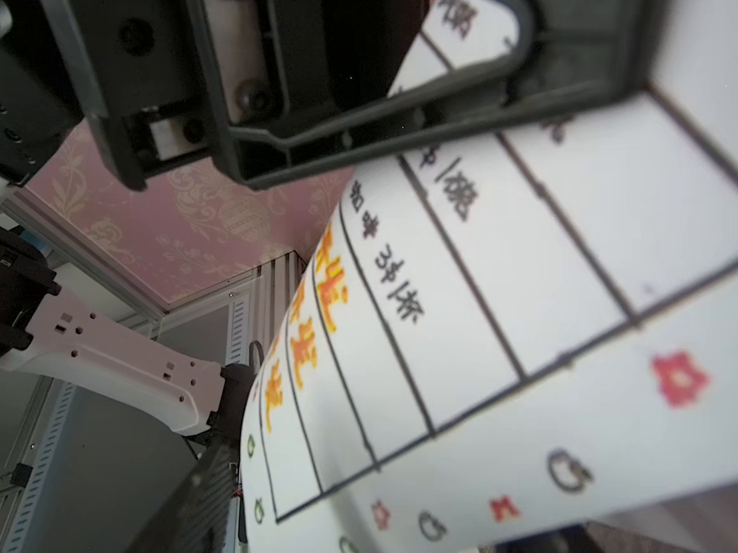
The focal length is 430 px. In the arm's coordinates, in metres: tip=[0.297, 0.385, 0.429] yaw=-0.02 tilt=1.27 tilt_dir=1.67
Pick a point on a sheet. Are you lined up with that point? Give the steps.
Sheet: at (637, 304)
Where the gripper would land if lowered vertically: (357, 472)
Offset right in the image: about 0.054 m
Offset up in the image: about 0.000 m
Image right, in the arm's axes = (cos(yaw), sin(yaw)) = (cos(-0.02), sin(-0.02)) = (1.000, -0.020)
Image up, in the arm's axes = (-sin(yaw), cos(yaw)) = (0.020, 1.000)
Move = offset right * image right + offset up * image up = 0.054 * (1.000, -0.020) + 0.000 * (0.020, 1.000) = (0.054, -0.001) m
Target = tip + move = (0.297, 0.385) + (0.054, -0.001) = (0.351, 0.384) m
Length of the move = sqrt(0.054^2 + (-0.001)^2) = 0.054 m
Lined up (within 0.02 m)? 0.054 >= 0.02, so no
